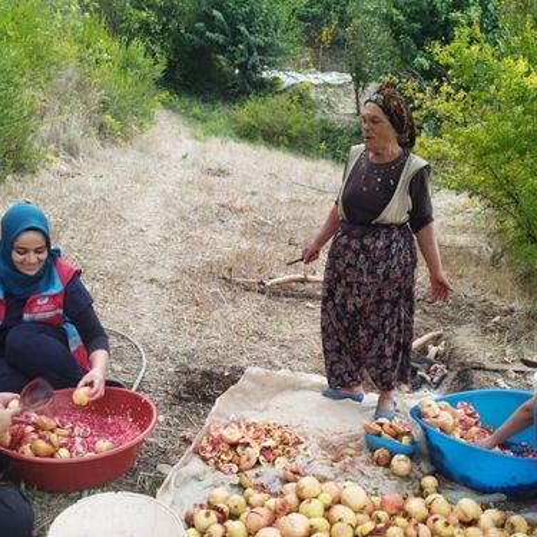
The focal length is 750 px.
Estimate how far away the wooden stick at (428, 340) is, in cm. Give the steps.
Edges: (411, 350), (442, 330)
Physical size ~ 25.1 cm
Size in pixels = sqrt((442 - 411)**2 + (350 - 330)**2) = 37 px
Depth = focal length * physical size / size in pixels = 750 * 25.1 / 37 = 508.8 cm
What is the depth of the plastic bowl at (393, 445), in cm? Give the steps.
Edges: (364, 440), (416, 450)
Physical size ~ 23.1 cm
Size in pixels = sqrt((416 - 364)**2 + (450 - 440)**2) = 53 px
Depth = focal length * physical size / size in pixels = 750 * 23.1 / 53 = 326.9 cm
